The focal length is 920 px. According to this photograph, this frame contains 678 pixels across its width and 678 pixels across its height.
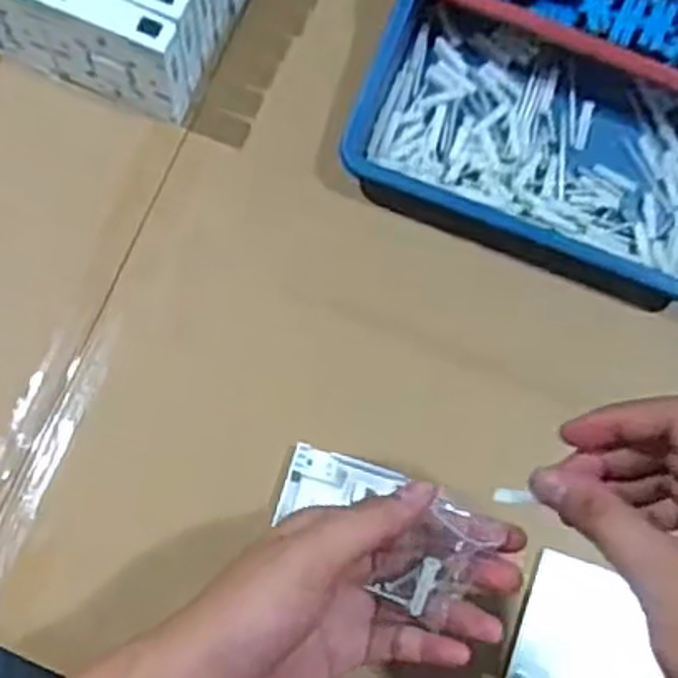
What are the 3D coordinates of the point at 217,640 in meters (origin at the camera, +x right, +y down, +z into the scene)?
(-0.048, 0.119, 0.354)

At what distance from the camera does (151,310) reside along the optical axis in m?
0.585

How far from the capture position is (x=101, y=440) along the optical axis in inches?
22.43

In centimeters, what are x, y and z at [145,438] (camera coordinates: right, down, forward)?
(-12.4, 6.4, 58.0)

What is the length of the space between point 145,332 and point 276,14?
0.758ft

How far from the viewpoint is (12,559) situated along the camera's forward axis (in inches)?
21.22

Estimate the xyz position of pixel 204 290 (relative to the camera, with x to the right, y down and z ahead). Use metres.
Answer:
(-0.087, -0.030, 0.594)

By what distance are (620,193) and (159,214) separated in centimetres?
29.0

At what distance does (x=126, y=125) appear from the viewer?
23.87 inches

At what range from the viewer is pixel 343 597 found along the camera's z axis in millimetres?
410

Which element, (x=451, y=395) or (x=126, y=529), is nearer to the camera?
(x=126, y=529)

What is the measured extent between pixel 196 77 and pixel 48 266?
0.500 feet

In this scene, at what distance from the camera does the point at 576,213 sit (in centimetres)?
59.1

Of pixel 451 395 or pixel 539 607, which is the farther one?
pixel 451 395

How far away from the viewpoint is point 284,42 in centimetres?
62.3

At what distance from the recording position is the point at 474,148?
1.955 ft

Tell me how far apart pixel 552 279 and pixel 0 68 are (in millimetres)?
390

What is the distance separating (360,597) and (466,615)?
4.8cm

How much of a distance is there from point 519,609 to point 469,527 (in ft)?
0.520

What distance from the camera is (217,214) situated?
59.7cm
